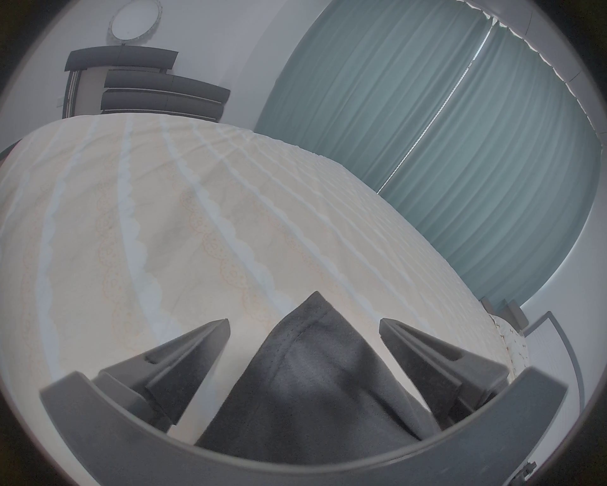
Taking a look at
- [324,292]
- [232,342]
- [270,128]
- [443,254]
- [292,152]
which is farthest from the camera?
[270,128]

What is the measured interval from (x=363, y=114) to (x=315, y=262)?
4.944 ft

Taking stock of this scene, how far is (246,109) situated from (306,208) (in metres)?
1.992

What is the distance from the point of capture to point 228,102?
1.270 m

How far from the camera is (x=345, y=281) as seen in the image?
0.569 ft

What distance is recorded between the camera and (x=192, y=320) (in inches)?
3.06

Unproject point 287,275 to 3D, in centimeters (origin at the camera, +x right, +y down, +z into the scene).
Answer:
(-1.3, 2.8, 14.0)

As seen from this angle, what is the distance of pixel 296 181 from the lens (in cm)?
32.2

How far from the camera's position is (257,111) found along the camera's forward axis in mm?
1566

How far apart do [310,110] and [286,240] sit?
1.722 meters

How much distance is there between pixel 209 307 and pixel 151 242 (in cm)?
6.6

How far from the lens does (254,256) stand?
0.136m

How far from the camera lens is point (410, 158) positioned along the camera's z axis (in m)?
1.018

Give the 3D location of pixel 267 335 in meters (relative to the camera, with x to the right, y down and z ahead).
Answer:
(-0.022, 0.059, 0.094)

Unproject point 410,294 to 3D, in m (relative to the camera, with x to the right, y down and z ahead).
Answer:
(0.178, 0.085, 0.234)

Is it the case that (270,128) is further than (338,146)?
Yes

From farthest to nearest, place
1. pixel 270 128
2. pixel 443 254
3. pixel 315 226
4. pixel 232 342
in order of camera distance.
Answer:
pixel 270 128, pixel 443 254, pixel 315 226, pixel 232 342

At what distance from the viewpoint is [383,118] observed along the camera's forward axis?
40.28 inches

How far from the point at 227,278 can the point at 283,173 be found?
0.882 feet

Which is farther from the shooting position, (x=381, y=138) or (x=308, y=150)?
(x=308, y=150)

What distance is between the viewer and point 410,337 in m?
0.065

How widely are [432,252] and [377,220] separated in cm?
49.6

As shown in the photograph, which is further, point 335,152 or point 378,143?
point 335,152
